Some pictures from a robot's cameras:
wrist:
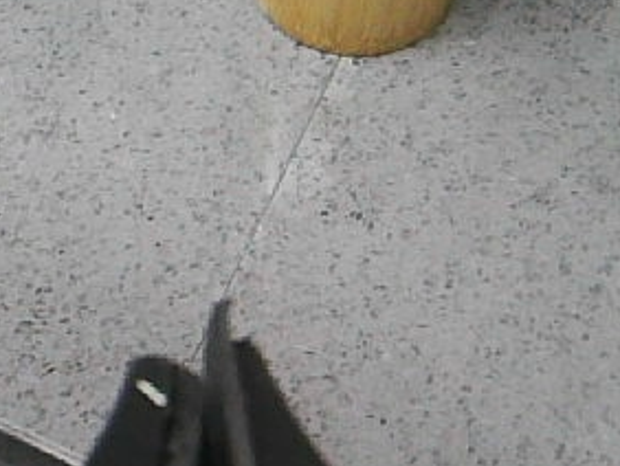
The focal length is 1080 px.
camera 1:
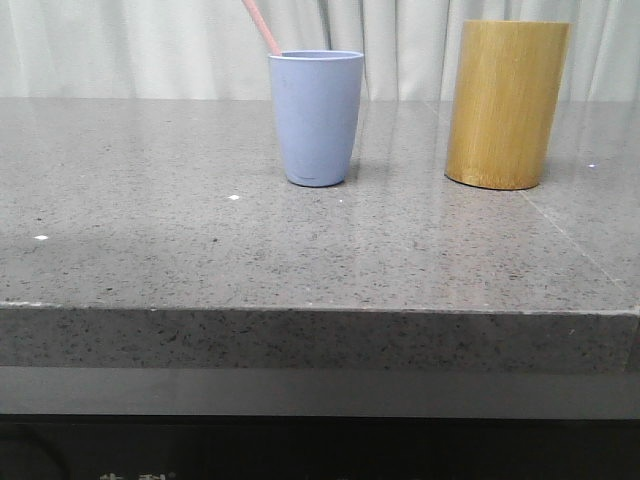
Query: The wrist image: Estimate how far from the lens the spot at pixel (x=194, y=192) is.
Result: It's roughly 37.5 cm from the lens.
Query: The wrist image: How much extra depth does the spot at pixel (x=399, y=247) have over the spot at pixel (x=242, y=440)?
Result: 27.9 cm farther.
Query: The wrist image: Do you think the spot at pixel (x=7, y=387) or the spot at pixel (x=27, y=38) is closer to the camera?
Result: That's the spot at pixel (x=7, y=387).
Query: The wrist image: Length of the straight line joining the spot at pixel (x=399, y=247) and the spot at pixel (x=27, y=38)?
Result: About 16.1 cm apart.
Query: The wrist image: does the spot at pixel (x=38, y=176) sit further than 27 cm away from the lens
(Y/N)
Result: Y
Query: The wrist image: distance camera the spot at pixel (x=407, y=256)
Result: Maybe 37.1 cm.
